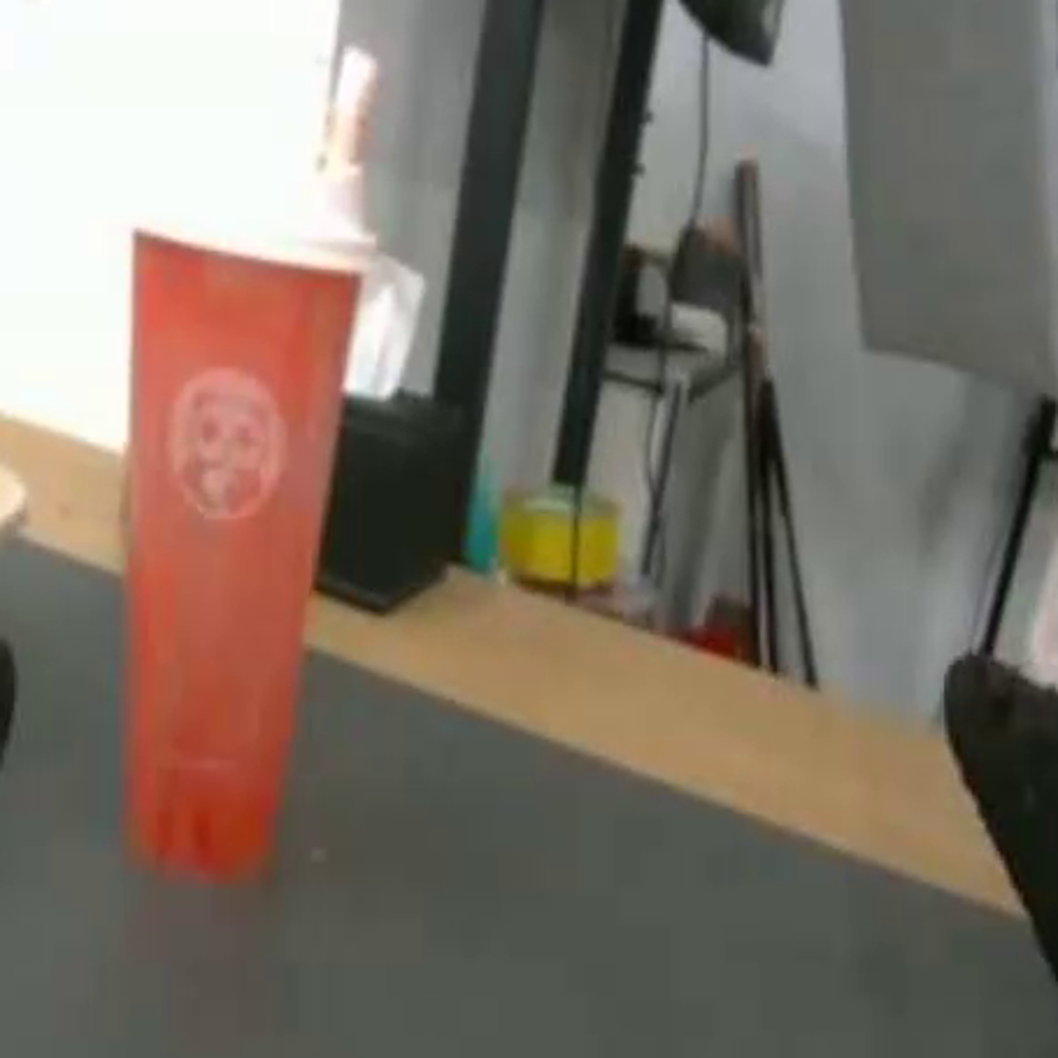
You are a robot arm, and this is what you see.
i wonder if the red cup located at (242, 331) is wider than 10 centimeters
True or false?
false

If you measured from the camera, would the red cup located at (242, 331) or the black tissue box be closer?
The nearer one is the red cup.

